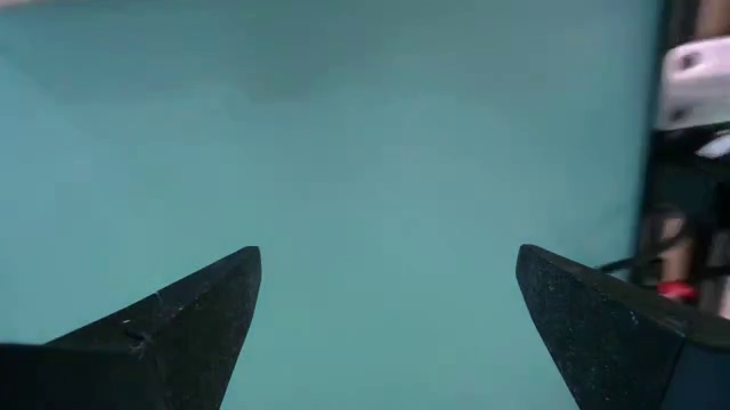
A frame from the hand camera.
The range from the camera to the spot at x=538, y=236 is thirty centimetres.
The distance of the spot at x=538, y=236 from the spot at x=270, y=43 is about twenty-five centimetres.
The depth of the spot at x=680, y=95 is twenty-three centimetres.
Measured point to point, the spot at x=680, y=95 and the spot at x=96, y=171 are forty-one centimetres apart.
